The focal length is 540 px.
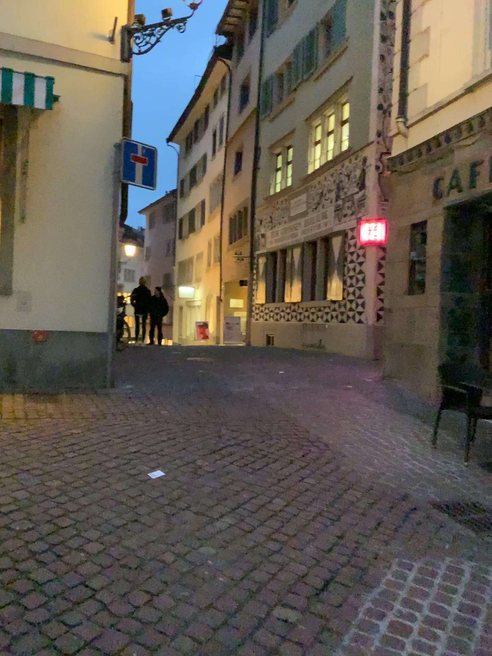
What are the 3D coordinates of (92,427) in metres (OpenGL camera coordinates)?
(-1.33, -0.93, -4.72)

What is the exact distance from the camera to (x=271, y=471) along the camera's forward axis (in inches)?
161

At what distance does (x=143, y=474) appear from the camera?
12.3ft

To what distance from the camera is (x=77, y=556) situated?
2.60 m

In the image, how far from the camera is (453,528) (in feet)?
11.2

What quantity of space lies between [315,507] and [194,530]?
34.6 inches

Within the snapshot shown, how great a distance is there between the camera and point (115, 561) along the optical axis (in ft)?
8.50

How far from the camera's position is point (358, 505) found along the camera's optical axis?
3.62 m

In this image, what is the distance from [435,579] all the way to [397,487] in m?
1.33

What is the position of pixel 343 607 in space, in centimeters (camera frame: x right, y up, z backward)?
(44, -127, -241)

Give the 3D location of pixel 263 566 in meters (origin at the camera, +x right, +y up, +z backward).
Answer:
(0.09, -1.22, -2.70)

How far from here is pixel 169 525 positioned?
119 inches

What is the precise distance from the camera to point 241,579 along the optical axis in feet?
8.42

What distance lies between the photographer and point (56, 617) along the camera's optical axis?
2.14 meters
